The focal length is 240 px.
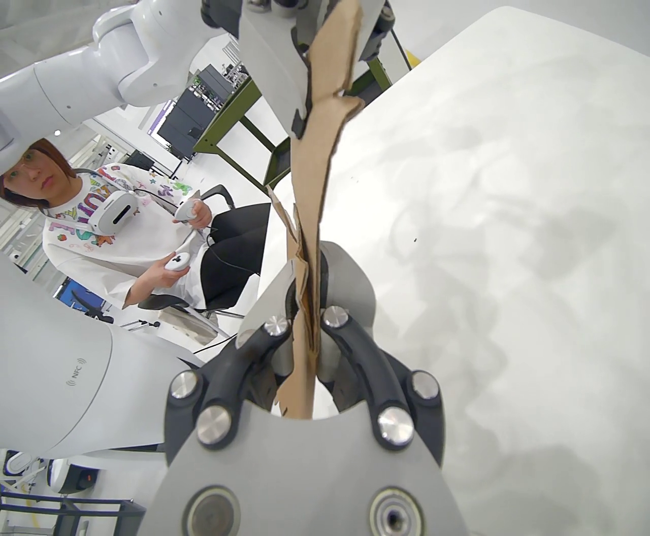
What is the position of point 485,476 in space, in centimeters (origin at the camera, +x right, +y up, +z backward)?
(11.3, -15.4, -15.1)

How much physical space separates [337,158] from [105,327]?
539mm

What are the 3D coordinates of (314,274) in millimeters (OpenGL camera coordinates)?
(-3, -7, -94)

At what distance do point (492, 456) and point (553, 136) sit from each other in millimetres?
289

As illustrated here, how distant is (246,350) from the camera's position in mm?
76

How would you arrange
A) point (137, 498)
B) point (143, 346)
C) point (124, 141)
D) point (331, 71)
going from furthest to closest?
point (124, 141) → point (137, 498) → point (143, 346) → point (331, 71)

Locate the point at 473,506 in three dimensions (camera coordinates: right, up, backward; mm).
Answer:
(104, -173, -147)

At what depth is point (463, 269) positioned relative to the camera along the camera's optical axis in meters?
0.231

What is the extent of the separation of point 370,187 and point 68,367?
51.9cm

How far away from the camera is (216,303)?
2.712 ft

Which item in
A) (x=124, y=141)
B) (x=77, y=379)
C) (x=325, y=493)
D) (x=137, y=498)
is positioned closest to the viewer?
(x=325, y=493)

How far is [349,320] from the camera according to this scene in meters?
0.085

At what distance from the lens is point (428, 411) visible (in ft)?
0.203

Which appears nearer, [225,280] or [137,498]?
[225,280]

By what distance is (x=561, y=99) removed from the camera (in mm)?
229

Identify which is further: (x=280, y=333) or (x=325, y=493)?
(x=280, y=333)

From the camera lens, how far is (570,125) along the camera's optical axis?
214mm

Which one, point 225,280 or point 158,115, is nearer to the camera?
point 225,280

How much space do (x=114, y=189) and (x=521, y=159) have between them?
948mm

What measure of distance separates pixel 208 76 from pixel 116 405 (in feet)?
15.017

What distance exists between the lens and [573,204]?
0.189 m

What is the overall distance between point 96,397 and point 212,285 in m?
0.470

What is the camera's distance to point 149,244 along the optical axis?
0.741m
